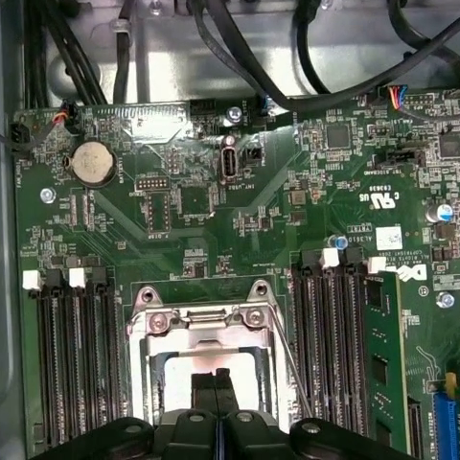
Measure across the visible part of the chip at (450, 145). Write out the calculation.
True span ≈ 1.3 cm
Endpoints: (450, 133), (450, 158)
Apparent span = 158 - 133 = 25 px
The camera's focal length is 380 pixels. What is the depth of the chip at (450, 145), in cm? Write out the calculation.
Depth = focal length · true span / apparent span = 380 · 1.3 / 25 = 19.8 cm
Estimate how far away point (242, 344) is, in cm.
18.0
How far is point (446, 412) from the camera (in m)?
0.180
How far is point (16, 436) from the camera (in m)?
0.177
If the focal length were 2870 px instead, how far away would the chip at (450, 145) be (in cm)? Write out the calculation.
Depth = focal length · true span / apparent span = 2870 · 1.3 / 25 = 149.2 cm
